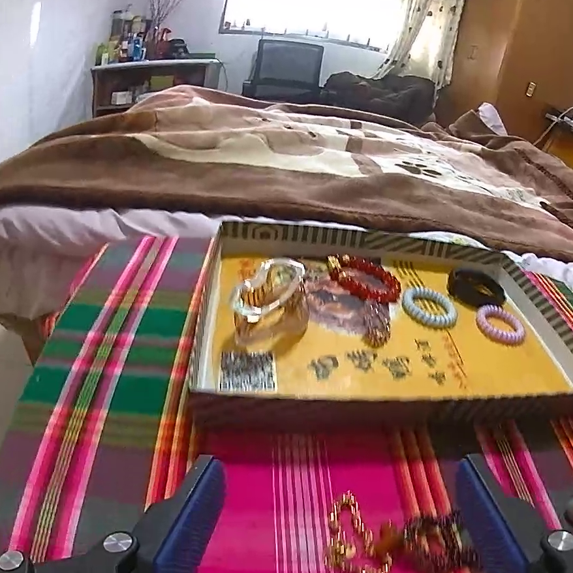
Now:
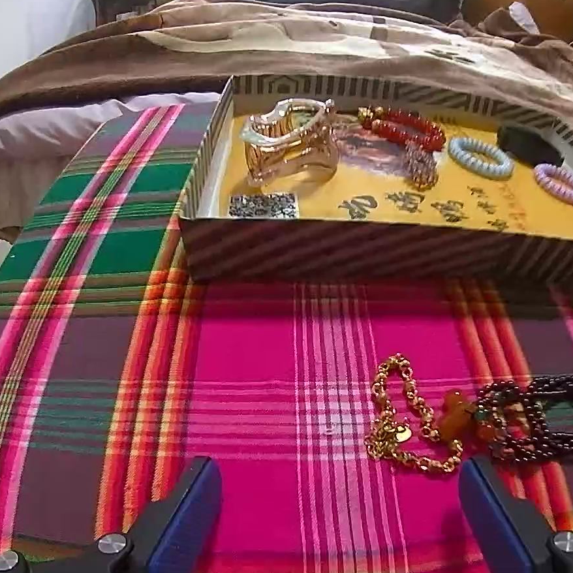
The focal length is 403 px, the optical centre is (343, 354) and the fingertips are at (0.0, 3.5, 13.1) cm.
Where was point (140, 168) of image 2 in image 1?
[143, 308]
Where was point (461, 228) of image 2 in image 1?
[400, 397]
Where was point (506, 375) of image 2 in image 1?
[430, 508]
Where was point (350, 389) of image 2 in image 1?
[313, 520]
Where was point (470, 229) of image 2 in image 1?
[408, 398]
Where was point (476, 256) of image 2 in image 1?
[412, 414]
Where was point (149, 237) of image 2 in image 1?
[157, 383]
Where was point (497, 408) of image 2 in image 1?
[418, 534]
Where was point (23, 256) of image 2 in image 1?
[47, 381]
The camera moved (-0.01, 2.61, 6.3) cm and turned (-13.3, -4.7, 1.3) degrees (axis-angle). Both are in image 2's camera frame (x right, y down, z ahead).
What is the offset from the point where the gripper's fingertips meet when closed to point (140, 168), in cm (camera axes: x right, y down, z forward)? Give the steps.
Match in image 1: (143, 308)
Lens distortion: too large to triangulate
Depth ≈ 23.2 cm
Right of the camera ≈ -14.1 cm
Down from the camera ≈ -12.9 cm
From the fingertips = (right, down, depth) − fingertips = (-14.1, -12.9, 23.2) − (0.0, 3.5, 13.1) = (-14.1, -16.4, 10.1) cm
Between the fingers? no
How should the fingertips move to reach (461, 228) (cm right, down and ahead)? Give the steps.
Match in image 1: (400, 397)
Lens distortion: too large to triangulate
Depth ≈ 16.2 cm
Right of the camera ≈ 5.1 cm
Down from the camera ≈ -5.4 cm
From the fingertips = (right, down, depth) − fingertips = (5.1, -5.4, 16.2) − (0.0, 3.5, 13.1) = (5.1, -8.9, 3.1) cm
Between the fingers? no
